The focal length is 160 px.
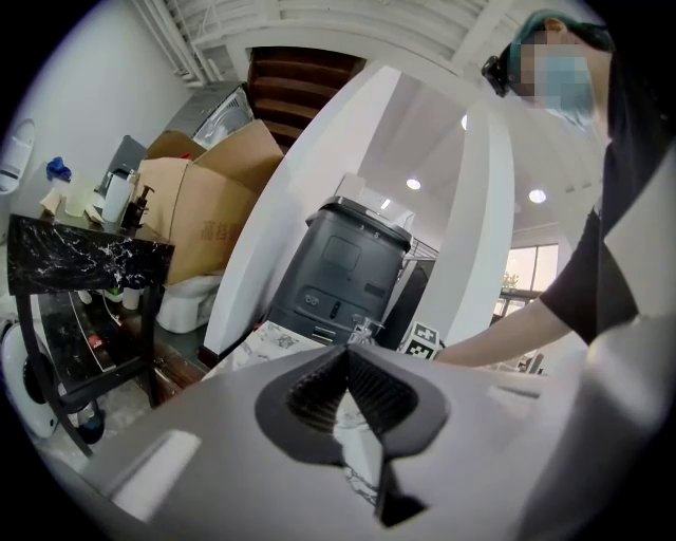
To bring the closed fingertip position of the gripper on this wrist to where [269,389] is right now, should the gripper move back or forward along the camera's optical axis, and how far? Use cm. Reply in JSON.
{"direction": "back", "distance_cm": 5.6}

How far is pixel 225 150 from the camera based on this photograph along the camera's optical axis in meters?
0.40

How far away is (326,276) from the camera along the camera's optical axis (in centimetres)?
71.0

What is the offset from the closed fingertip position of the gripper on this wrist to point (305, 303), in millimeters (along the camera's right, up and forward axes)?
(-166, -103, 584)

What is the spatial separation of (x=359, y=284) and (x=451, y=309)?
397 millimetres

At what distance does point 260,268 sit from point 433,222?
517.8 centimetres

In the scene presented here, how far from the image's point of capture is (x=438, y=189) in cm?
375.0

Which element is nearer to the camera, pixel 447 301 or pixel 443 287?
pixel 447 301

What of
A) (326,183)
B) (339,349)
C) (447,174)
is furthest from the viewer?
(447,174)

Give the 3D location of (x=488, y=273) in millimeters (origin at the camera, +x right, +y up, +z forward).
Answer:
(552, -16, 473)

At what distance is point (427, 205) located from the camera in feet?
13.91

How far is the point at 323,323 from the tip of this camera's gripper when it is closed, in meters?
0.63

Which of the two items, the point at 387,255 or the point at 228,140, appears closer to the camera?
the point at 228,140

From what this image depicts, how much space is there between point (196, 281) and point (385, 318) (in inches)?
45.26

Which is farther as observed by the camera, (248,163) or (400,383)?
(248,163)

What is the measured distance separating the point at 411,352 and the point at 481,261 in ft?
1.47

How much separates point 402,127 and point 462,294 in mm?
4610

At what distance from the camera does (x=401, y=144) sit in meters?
3.32

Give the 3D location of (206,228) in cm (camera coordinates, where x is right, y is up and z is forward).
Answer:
(-56.7, 16.9, 54.4)

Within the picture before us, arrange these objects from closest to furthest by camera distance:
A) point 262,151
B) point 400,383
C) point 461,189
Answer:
1. point 400,383
2. point 262,151
3. point 461,189

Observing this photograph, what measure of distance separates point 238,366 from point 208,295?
947 mm

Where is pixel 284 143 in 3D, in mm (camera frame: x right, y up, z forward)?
(-722, 1606, 1662)

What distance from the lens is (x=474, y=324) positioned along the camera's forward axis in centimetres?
46.4

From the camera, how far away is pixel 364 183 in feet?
6.18

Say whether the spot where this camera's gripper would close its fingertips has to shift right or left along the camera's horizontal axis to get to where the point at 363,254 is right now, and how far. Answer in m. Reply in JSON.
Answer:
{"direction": "right", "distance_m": 0.098}

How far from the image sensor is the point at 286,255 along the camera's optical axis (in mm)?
1087

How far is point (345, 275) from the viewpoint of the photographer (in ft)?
2.37
